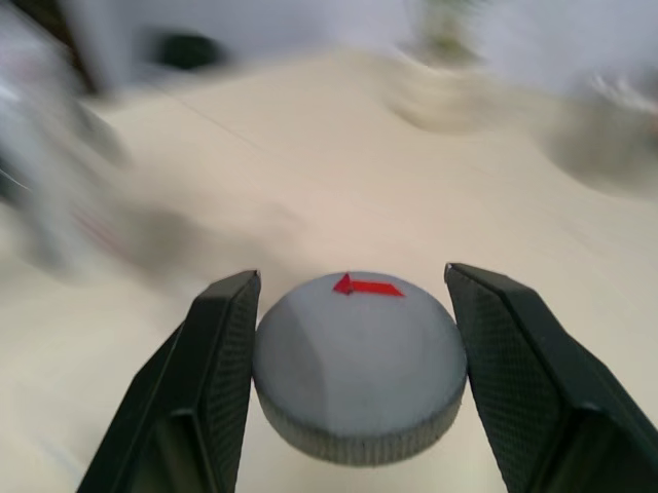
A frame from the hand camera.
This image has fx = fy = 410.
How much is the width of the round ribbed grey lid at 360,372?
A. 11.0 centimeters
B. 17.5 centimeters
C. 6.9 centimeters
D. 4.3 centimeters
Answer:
D
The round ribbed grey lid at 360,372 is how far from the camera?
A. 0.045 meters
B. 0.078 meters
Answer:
B
